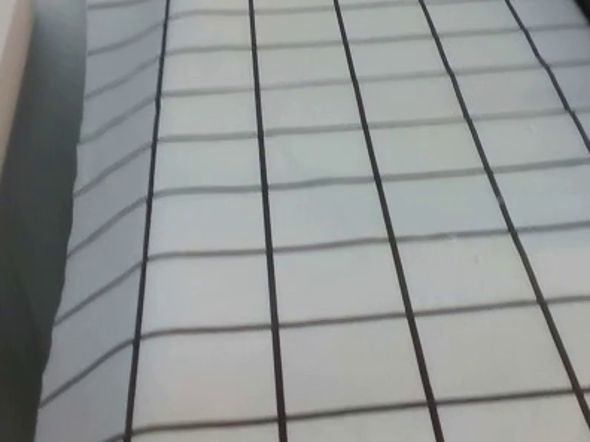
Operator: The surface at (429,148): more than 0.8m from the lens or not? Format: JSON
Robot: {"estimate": false}
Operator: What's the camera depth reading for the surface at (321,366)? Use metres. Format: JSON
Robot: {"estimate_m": 0.316}
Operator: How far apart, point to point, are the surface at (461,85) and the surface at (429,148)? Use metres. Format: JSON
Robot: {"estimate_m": 0.058}
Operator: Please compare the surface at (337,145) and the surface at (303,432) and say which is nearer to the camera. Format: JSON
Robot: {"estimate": "surface at (303,432)"}
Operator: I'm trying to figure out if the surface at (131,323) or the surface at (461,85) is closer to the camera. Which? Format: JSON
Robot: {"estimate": "surface at (131,323)"}
